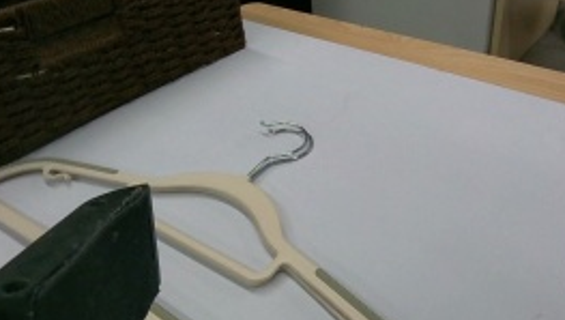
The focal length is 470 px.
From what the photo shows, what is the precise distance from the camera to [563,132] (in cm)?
36.2

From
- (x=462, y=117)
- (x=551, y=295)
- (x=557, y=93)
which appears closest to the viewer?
(x=551, y=295)

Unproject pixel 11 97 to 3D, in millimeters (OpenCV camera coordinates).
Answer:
(-231, -53, 423)

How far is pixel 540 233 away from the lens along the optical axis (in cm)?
28.5

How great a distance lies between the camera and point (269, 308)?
0.28 metres

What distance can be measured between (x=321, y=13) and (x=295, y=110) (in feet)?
4.92

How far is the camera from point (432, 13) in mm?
1551

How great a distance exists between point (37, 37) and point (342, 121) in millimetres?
273

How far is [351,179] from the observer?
1.172 ft

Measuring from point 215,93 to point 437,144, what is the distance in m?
0.24

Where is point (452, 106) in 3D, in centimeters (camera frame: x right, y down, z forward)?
(15.6, -4.9, 41.7)

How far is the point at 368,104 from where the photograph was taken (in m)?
0.44

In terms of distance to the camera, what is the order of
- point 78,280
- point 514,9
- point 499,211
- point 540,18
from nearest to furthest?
point 78,280
point 499,211
point 514,9
point 540,18

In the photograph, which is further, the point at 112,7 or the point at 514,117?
the point at 112,7

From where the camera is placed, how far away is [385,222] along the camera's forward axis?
316 millimetres

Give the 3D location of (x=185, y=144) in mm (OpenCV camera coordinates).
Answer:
(-85, -13, 429)

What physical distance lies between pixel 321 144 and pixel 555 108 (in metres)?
0.21

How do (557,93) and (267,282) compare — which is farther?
(557,93)

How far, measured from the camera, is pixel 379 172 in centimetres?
35.8

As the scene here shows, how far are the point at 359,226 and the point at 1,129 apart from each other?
1.064 feet

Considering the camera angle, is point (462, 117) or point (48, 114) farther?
point (48, 114)

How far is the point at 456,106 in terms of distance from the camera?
0.41 meters

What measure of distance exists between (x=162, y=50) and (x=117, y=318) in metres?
0.46
